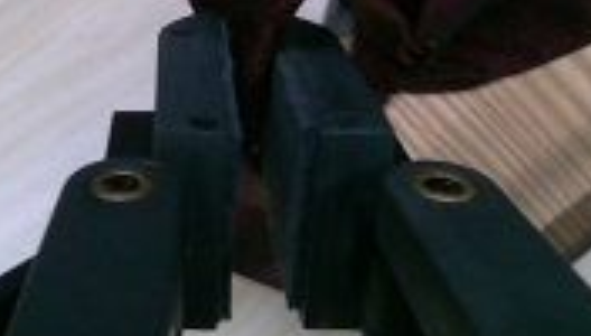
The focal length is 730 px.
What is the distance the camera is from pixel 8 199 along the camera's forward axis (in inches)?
9.38

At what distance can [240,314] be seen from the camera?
234mm

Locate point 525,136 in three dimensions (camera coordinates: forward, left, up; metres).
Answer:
(0.248, -0.073, 0.011)

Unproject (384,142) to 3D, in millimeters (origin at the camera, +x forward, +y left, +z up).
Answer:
(85, -10, 3)

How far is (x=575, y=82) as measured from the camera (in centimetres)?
25.5

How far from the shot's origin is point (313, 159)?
0.08 meters

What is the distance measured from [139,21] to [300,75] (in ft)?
0.59

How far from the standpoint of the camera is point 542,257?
0.07m

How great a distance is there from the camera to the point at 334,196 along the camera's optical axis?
3.38 inches

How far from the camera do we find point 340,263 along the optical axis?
0.09m

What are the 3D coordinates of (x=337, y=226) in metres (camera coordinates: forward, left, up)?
(0.087, -0.004, -0.007)

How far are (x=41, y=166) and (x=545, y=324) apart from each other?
0.688ft

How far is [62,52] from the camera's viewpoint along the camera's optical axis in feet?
0.84

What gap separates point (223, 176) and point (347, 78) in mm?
23

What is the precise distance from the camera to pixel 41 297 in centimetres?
5.8

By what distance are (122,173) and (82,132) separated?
0.18 metres

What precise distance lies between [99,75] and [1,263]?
72 mm
